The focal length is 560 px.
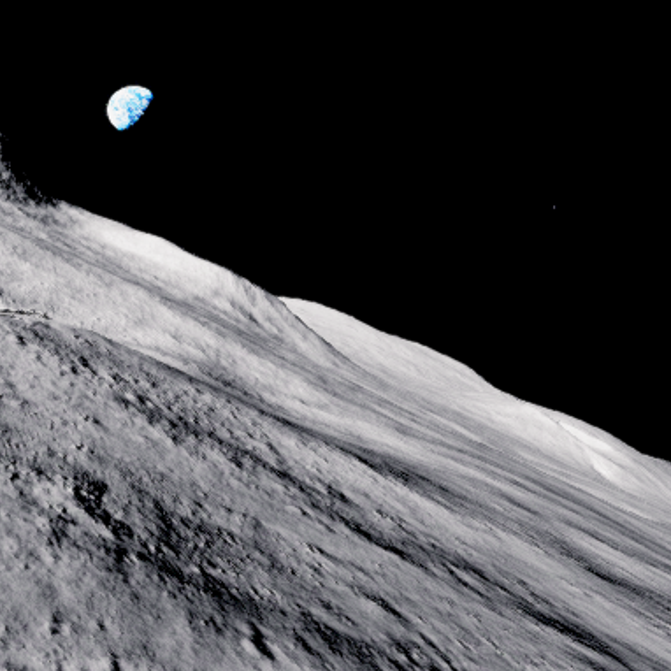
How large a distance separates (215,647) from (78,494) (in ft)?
26.2

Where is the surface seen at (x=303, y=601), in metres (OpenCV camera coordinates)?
(-1.07, 8.10, 17.99)

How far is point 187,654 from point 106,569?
136 inches

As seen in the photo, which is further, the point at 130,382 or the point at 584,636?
the point at 130,382

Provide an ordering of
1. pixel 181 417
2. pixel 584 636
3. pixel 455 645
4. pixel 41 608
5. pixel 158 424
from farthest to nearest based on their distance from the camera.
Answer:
pixel 181 417, pixel 158 424, pixel 584 636, pixel 455 645, pixel 41 608

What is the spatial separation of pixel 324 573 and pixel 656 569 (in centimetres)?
5795

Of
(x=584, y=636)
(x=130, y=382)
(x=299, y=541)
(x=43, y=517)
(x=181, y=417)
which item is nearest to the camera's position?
(x=43, y=517)

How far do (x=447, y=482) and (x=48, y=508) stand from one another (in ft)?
173

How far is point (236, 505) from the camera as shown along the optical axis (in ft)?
81.9

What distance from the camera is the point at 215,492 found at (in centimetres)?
2529

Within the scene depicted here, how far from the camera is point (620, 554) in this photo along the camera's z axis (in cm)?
6480

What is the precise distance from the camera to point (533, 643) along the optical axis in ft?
77.6

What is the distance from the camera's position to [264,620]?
1576cm

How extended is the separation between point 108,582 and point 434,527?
2710 cm

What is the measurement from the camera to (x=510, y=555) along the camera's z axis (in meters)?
39.7

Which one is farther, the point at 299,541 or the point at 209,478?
the point at 209,478

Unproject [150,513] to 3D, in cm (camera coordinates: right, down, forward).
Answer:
(-655, 619, 1991)

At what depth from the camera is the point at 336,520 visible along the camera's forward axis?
96.3 ft

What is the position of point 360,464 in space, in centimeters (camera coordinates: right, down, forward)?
(192, 1058, 4789)

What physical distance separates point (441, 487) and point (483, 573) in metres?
24.7

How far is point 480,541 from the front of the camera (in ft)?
131

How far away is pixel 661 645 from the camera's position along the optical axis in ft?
109

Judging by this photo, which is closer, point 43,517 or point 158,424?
point 43,517
